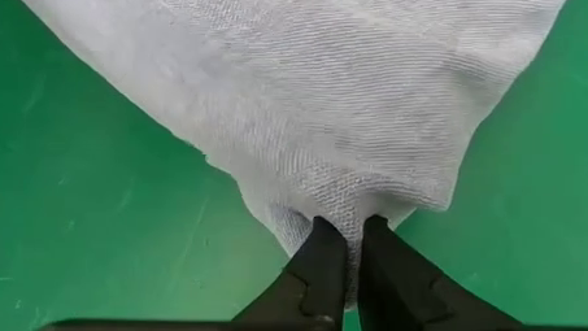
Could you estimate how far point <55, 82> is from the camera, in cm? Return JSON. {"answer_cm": 19.8}
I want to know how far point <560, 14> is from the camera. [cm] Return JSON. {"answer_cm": 17.7}
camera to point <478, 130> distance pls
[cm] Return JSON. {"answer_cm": 16.8}
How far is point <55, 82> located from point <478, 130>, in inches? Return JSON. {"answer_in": 7.5}
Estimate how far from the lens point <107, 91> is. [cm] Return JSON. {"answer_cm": 19.4}
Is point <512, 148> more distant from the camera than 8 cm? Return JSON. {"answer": true}
